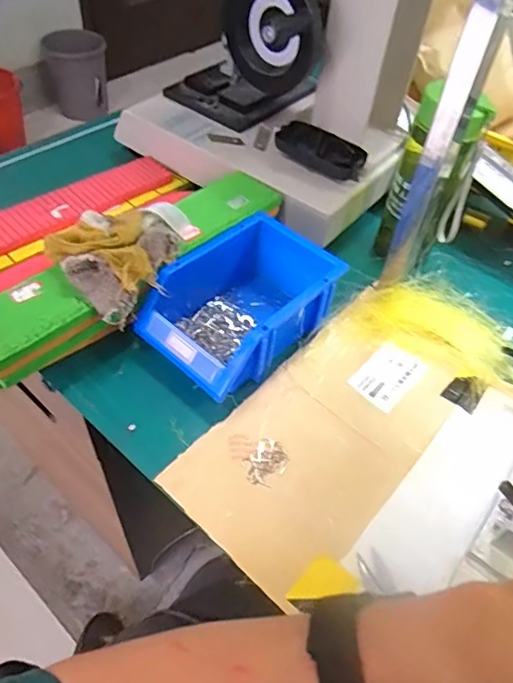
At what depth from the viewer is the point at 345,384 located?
1.650ft

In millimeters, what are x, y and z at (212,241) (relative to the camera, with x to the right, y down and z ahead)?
(-44, -99, 511)

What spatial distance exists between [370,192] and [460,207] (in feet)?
0.413

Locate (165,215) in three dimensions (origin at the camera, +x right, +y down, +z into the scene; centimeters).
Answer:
(-9.1, -12.7, 51.8)

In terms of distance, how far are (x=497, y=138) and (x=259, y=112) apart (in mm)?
315

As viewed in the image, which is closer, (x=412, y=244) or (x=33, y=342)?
(x=33, y=342)

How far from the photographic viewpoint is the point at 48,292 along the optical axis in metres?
0.464

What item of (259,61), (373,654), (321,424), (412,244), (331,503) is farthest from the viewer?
(259,61)

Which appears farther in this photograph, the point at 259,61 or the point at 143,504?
the point at 143,504

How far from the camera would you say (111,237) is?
0.464 metres

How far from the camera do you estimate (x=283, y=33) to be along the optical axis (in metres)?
0.513

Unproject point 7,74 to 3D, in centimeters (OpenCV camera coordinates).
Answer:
(-101.4, -108.6, 210.4)

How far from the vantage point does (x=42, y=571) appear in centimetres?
108.7

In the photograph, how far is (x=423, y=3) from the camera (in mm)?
545

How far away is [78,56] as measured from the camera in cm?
217.5

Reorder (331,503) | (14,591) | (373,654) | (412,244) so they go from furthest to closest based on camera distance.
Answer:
(14,591) > (412,244) > (331,503) > (373,654)

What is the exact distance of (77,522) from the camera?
1142 mm

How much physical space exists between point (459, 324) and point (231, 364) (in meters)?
0.258

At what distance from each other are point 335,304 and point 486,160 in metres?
0.298

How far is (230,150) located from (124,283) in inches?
11.61

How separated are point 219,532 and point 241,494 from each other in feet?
0.115

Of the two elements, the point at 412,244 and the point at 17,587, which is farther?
the point at 17,587

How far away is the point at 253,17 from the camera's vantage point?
22.20 inches
